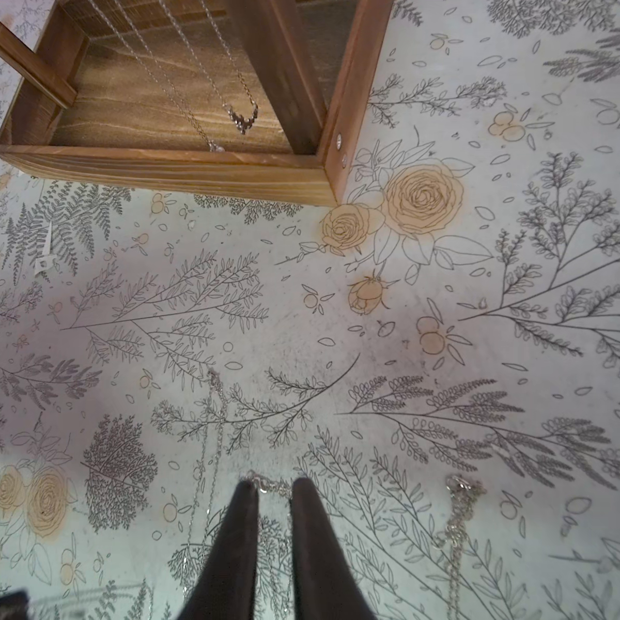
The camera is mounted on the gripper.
For the fingers to line up with the small pendant at x=237, y=119, the hand should shift 1 inch to the left.
The along-axis distance from the fingertips to the jewelry display stand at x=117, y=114 works out to 10 inches.
Along the tool axis, the small pendant at x=237, y=119 sits beyond the tool tip by 8 inches.
Measured in the wrist cam image, the small pendant at x=237, y=119's vertical distance from the end effector's aim line is 4 inches up.
The jewelry display stand is positioned to the gripper's left.
